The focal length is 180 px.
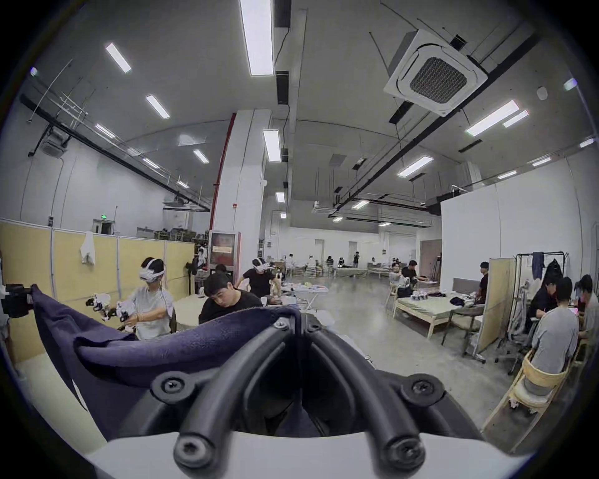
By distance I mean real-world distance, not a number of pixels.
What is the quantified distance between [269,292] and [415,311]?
2772 mm

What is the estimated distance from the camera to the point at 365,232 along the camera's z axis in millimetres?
9601

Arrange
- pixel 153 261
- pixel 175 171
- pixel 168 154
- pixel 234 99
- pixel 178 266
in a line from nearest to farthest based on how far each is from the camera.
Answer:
pixel 153 261 < pixel 178 266 < pixel 234 99 < pixel 168 154 < pixel 175 171

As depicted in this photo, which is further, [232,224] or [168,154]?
[168,154]

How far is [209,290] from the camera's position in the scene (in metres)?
1.126

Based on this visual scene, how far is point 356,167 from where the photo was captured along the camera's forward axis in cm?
734.0

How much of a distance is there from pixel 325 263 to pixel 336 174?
4595mm

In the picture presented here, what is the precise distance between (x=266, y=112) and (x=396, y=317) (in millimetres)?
6251

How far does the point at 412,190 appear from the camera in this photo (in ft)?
26.678

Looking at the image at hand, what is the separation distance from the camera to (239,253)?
12.704 ft

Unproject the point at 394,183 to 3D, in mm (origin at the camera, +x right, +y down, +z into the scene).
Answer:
(4774, -2837, 7849)

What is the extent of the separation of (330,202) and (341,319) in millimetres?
7633

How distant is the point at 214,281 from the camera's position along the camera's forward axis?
3.817 feet

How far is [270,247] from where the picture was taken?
8.930m

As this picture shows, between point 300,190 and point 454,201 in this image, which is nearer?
point 454,201

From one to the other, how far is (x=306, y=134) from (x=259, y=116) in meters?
1.693

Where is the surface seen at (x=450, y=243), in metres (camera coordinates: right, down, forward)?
(4.341, 0.112, 3.915)

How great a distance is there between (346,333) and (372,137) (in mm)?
5680

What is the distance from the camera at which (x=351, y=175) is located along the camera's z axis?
8.089m

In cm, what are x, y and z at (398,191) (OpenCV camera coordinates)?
(540.0, -265.1, 851.7)

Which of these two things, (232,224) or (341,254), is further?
(341,254)

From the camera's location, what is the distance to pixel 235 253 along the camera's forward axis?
143.63 inches

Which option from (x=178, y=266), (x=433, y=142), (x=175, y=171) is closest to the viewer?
(x=178, y=266)
